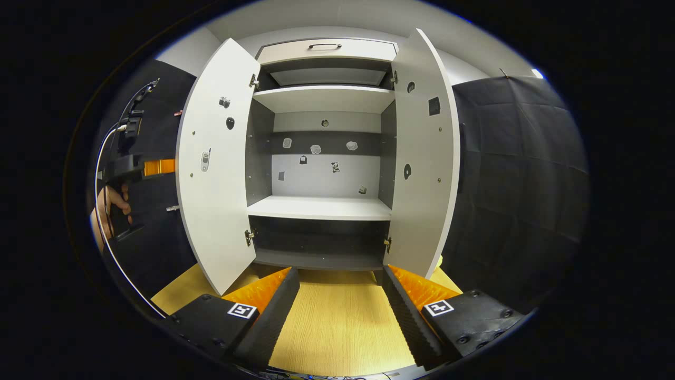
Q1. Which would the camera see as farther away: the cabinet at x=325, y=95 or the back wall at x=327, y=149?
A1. The back wall

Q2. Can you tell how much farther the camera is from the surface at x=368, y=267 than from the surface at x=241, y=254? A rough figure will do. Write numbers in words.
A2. Nine centimetres

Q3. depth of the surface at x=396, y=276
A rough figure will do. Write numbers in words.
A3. Twelve centimetres

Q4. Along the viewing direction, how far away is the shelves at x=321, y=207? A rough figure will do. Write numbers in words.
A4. Fifty-six centimetres

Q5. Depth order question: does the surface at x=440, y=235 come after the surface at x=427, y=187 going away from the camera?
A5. No

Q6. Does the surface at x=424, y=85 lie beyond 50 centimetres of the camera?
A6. No

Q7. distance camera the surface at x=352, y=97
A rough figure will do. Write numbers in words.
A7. Fifty centimetres

